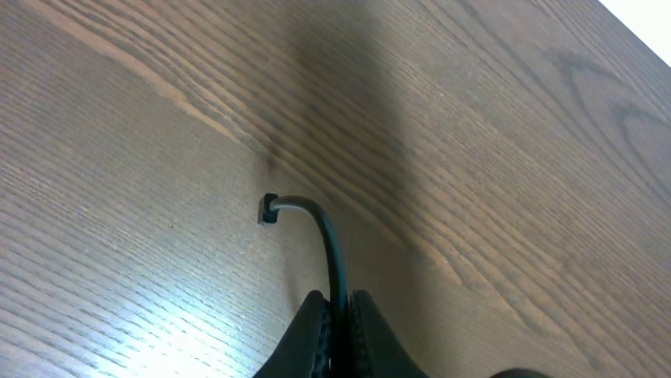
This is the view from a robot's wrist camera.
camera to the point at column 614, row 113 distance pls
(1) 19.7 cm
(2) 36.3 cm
2

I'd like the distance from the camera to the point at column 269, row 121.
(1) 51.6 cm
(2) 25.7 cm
2

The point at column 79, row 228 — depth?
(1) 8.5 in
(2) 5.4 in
1

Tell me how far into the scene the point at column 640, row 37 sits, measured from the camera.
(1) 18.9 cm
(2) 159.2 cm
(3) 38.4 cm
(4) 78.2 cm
3

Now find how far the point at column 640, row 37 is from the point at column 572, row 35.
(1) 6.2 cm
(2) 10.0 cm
2

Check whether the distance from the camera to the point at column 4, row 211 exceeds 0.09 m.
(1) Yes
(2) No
1

